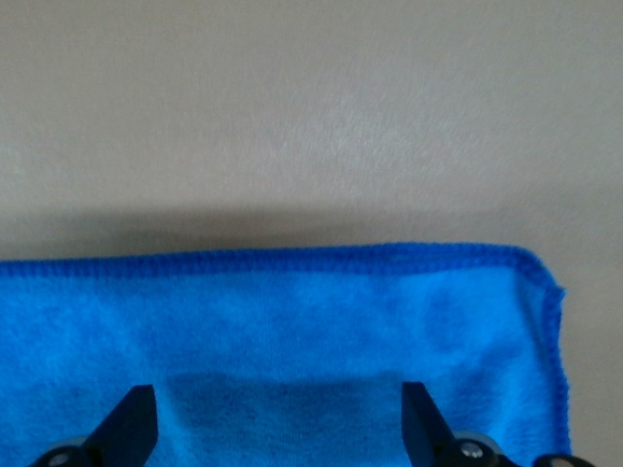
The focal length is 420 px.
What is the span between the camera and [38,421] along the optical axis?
6.01 inches

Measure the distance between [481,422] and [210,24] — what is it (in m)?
0.178

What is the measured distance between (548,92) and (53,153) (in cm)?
18.4

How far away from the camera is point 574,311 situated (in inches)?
6.42

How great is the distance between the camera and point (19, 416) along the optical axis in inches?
6.00

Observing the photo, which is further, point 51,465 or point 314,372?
point 314,372

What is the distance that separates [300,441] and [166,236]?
3.66 inches

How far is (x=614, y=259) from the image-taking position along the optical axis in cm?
16.2

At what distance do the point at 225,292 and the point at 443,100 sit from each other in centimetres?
10.8

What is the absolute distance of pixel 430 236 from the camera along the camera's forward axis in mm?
158

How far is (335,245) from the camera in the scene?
0.516ft

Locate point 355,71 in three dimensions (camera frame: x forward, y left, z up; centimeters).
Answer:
(15.2, -1.6, 5.9)

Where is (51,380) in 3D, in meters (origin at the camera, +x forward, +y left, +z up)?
(0.154, 0.098, -0.055)

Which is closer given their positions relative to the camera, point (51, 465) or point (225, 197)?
point (51, 465)

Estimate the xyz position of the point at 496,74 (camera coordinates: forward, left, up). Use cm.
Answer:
(15.5, -6.8, 5.9)

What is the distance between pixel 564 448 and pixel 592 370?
0.032 metres

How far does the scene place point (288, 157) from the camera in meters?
0.154

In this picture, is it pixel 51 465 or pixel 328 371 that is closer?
pixel 51 465

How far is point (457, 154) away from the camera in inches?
6.16

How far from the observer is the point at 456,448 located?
10.5 centimetres

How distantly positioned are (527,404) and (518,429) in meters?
0.011
